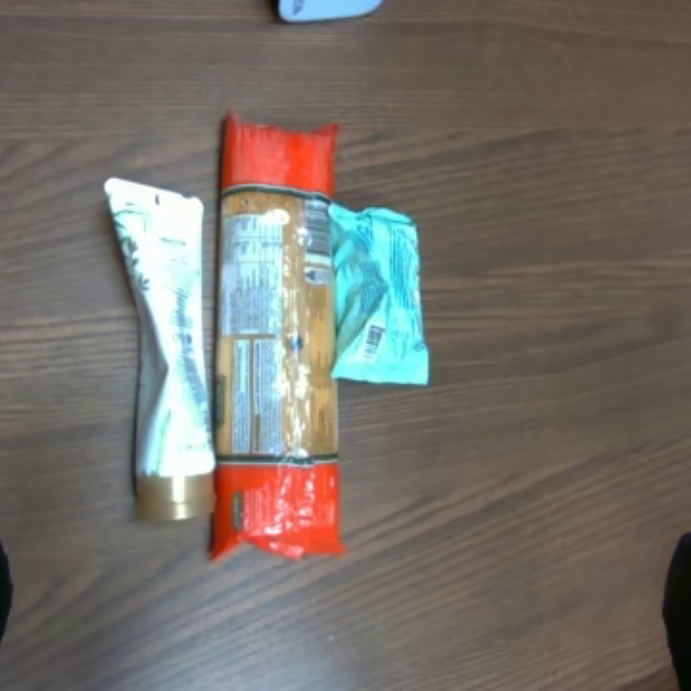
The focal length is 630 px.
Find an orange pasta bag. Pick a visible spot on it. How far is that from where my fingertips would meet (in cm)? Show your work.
Where the fingertips would meet: pixel (320, 568), depth ≈ 9.5 cm
Orange pasta bag: pixel (275, 386), depth ≈ 40.5 cm
Ahead = object depth - fingertip depth = 40.5 - 9.5 = 31.0 cm
Right of the fingertips ≈ -3.2 cm
Down from the fingertips ≈ -0.8 cm
Distance = sqrt(ahead^2 + right^2 + down^2) = sqrt(31.0^2 + (-3.2)^2 + (-0.8)^2) = 31.2 cm
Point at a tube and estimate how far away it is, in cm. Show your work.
Position in the image: (156, 214)
Opposite edges: (153, 188), (184, 517)
Size in pixels = sqrt((184 - 153)^2 + (517 - 188)^2) = 330 px
True size ≈ 20.9 cm
Depth = focal length * true size / size in pixels = 630 * 20.9 / 330 = 39.9 cm
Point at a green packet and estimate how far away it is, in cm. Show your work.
Position in the image: (382, 342)
Opposite edges: (378, 209), (380, 382)
Size in pixels = sqrt((380 - 378)^2 + (382 - 209)^2) = 173 px
True size ≈ 12.3 cm
Depth = focal length * true size / size in pixels = 630 * 12.3 / 173 = 44.8 cm
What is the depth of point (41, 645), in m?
0.38
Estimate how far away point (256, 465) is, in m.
0.40
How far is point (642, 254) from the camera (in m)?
0.56
